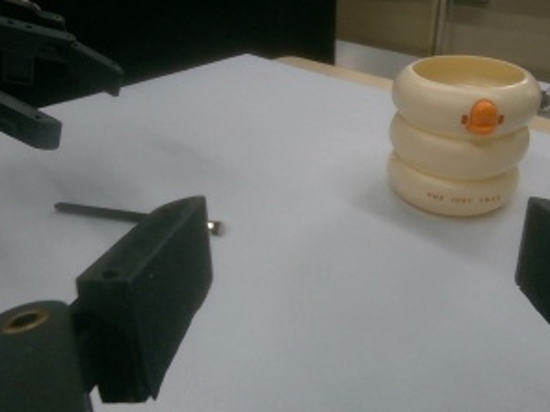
1. Which 3D move takes the brush at (104, 212) to the cream ringed cup at (461, 134), stated as camera left/right, up/down and forward/back distances? Report lengths in inches. Use signs: + is right and down and forward.
(10.6, -2.2, -2.2)
2. From what you can see, is the cream ringed cup narrow enough to fit between fingers opened to 2 inches? True or false?
False.
